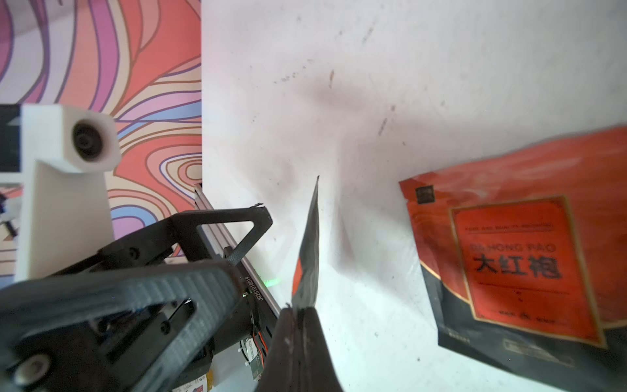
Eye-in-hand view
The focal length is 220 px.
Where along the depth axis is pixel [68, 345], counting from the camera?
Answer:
Approximately 76 millimeters.
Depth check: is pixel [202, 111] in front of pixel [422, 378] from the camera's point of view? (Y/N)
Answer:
N
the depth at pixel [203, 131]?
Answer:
I'd say 409 millimeters.
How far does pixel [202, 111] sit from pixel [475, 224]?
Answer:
About 426 millimeters.
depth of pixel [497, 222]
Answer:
About 96 millimeters.
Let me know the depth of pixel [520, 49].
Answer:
The depth is 85 millimeters.
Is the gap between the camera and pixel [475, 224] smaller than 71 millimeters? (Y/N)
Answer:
N
